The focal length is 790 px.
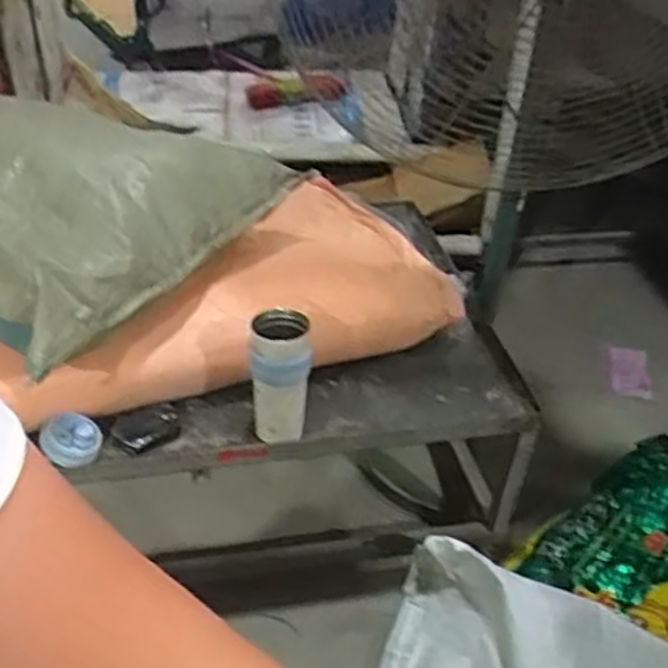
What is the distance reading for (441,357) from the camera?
1360 millimetres

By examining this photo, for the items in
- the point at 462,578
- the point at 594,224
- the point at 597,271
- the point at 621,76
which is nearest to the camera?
the point at 462,578

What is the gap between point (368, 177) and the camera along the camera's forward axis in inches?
92.61

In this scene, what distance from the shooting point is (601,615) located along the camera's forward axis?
1290 millimetres

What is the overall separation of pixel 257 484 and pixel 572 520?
606 millimetres

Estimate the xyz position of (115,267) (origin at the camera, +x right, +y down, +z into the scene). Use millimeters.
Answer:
(-293, -88, 1042)

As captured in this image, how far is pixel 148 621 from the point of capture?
0.25 m

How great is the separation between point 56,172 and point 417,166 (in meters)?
1.25

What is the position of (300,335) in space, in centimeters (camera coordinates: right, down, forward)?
(-4.5, 0.2, 106.0)

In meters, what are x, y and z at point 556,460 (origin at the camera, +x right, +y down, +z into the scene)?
(0.465, 0.269, 1.680)

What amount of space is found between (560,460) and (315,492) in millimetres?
526

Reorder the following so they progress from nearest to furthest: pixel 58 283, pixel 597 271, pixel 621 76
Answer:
pixel 58 283
pixel 621 76
pixel 597 271

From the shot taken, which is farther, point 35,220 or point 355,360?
point 355,360

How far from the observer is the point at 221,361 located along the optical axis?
116.7 cm

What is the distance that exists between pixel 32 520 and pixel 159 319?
99.3cm

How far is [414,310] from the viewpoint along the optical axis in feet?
4.10

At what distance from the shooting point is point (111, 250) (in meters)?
1.06

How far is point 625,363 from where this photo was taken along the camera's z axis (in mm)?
1912

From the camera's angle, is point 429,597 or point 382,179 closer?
point 429,597

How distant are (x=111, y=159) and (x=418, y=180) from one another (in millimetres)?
1166

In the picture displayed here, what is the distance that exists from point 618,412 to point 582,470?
18.3cm

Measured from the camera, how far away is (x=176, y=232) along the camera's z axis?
117.1 cm

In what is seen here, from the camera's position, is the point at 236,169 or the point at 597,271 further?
the point at 597,271
